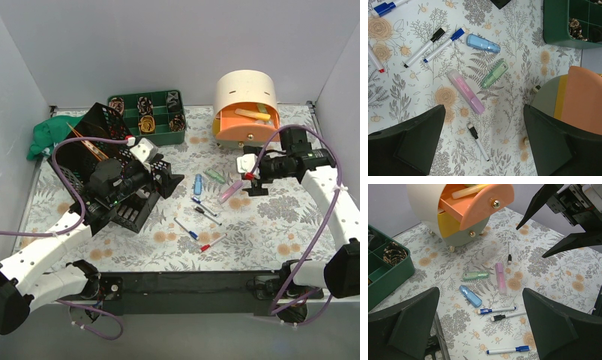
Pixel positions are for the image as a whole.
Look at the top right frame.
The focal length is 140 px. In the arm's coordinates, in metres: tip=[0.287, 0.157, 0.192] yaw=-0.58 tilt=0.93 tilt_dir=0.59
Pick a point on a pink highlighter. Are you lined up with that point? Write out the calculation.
Pink highlighter: at (466, 92)
Going straight down, the gripper lands at: (446, 95)
Offset right in the picture ≈ 0.041 m
Offset up in the picture ≈ 0.007 m
Picture right, in the arm's axes = (cos(yaw), sin(yaw)) = (cos(-0.58), sin(-0.58)) = (0.836, -0.548)
Picture up, in the arm's axes = (-sin(yaw), cos(yaw)) = (0.548, 0.836)
Move = offset right · picture right + offset up · picture up = 0.041 · (0.836, -0.548) + 0.007 · (0.548, 0.836) = (0.038, -0.017) m
New position = tip + move = (0.287, 0.157) + (0.038, -0.017) = (0.325, 0.140) m
Length of the move = √(0.038² + (-0.017)²) = 0.042 m
Lined up (within 0.02 m)? 0.042 ≥ 0.02, so no
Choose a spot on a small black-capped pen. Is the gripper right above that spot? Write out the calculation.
Small black-capped pen: at (477, 142)
Going straight down, the gripper lands at: (446, 95)
Offset right in the picture ≈ 0.070 m
Offset up in the picture ≈ -0.112 m
Picture right, in the arm's axes = (cos(yaw), sin(yaw)) = (cos(-0.58), sin(-0.58)) = (0.836, -0.548)
Picture up, in the arm's axes = (-sin(yaw), cos(yaw)) = (0.548, 0.836)
Move = offset right · picture right + offset up · picture up = 0.070 · (0.836, -0.548) + (-0.112) · (0.548, 0.836) = (-0.003, -0.132) m
New position = tip + move = (0.287, 0.157) + (-0.003, -0.132) = (0.284, 0.025) m
Length of the move = √((-0.003)² + (-0.132)²) = 0.132 m
Lined up (within 0.02 m)? 0.132 ≥ 0.02, so no
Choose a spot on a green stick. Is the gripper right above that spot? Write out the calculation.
Green stick: at (494, 74)
Going straight down, the gripper lands at: (446, 95)
Offset right in the picture ≈ 0.112 m
Offset up in the picture ≈ 0.047 m
Picture right, in the arm's axes = (cos(yaw), sin(yaw)) = (cos(-0.58), sin(-0.58)) = (0.836, -0.548)
Picture up, in the arm's axes = (-sin(yaw), cos(yaw)) = (0.548, 0.836)
Move = offset right · picture right + offset up · picture up = 0.112 · (0.836, -0.548) + 0.047 · (0.548, 0.836) = (0.119, -0.022) m
New position = tip + move = (0.287, 0.157) + (0.119, -0.022) = (0.406, 0.135) m
Length of the move = √(0.119² + (-0.022)²) = 0.121 m
Lined up (within 0.02 m)? 0.121 ≥ 0.02, so no
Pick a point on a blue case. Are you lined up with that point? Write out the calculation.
Blue case: at (483, 43)
Going straight down, the gripper lands at: (446, 95)
Offset right in the picture ≈ 0.080 m
Offset up in the picture ≈ 0.117 m
Picture right, in the arm's axes = (cos(yaw), sin(yaw)) = (cos(-0.58), sin(-0.58)) = (0.836, -0.548)
Picture up, in the arm's axes = (-sin(yaw), cos(yaw)) = (0.548, 0.836)
Move = offset right · picture right + offset up · picture up = 0.080 · (0.836, -0.548) + 0.117 · (0.548, 0.836) = (0.131, 0.054) m
New position = tip + move = (0.287, 0.157) + (0.131, 0.054) = (0.418, 0.211) m
Length of the move = √(0.131² + 0.054²) = 0.142 m
Lined up (within 0.02 m)? 0.142 ≥ 0.02, so no
